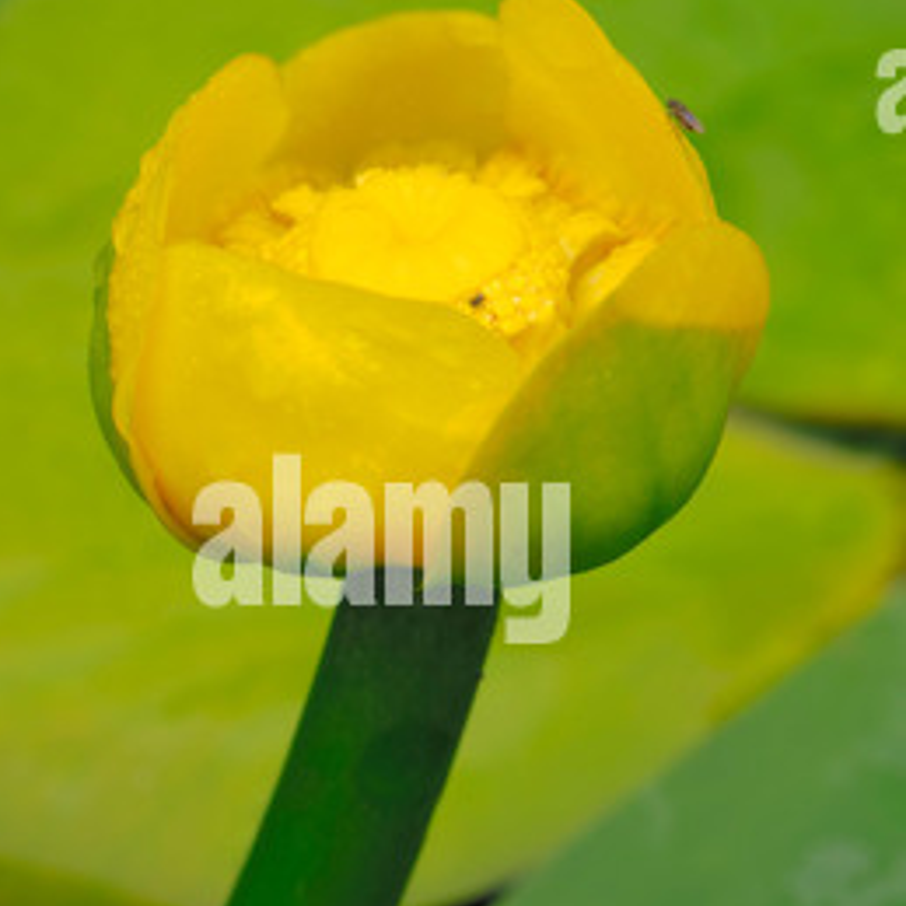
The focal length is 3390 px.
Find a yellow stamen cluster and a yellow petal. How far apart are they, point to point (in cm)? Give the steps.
Yellow stamen cluster: pixel (446, 239), depth ≈ 21.5 cm
Yellow petal: pixel (302, 383), depth ≈ 20.4 cm
Difference in the image plane ≈ 1.3 cm
Depth difference = 21.5 - 20.4 = 1.1 cm
Distance = sqrt(difference in the image plane^2 + depth difference^2) = sqrt(1.3^2 + 1.1^2) = 1.7 cm
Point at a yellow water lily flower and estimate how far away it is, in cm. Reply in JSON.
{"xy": [428, 274], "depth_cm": 21.3}
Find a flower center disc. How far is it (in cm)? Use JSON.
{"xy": [414, 232], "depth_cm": 21.5}
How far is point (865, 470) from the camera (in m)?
0.315
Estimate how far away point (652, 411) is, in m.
0.209
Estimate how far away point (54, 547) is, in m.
0.304
